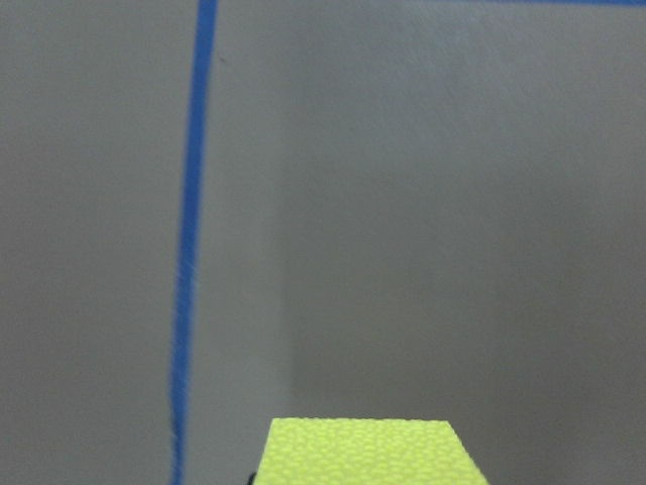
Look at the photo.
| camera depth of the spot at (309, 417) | 22 cm |
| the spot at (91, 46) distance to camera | 24 cm |
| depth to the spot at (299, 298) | 22 cm |
